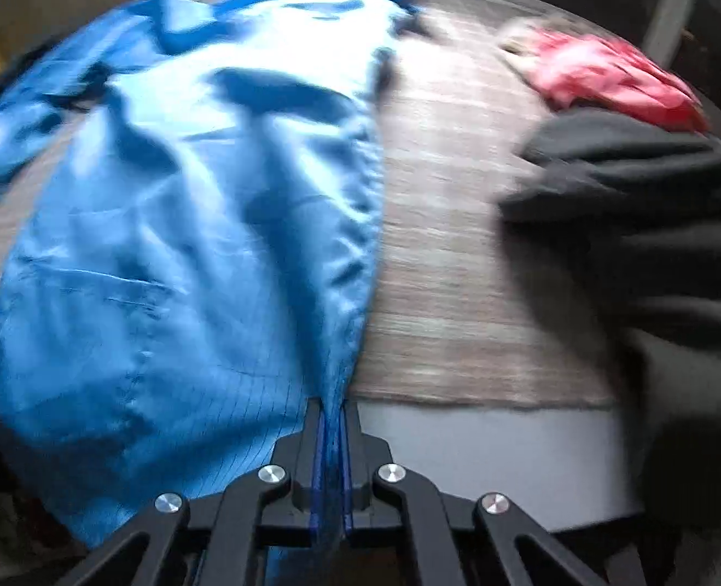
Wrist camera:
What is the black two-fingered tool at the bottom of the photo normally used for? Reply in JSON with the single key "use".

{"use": "gripping and holding objects"}

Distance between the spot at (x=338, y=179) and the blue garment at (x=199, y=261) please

8.9 centimetres

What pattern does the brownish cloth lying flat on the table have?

Faint stripes or plaid

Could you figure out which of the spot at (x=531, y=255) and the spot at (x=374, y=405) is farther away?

the spot at (x=531, y=255)

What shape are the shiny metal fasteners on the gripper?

Round

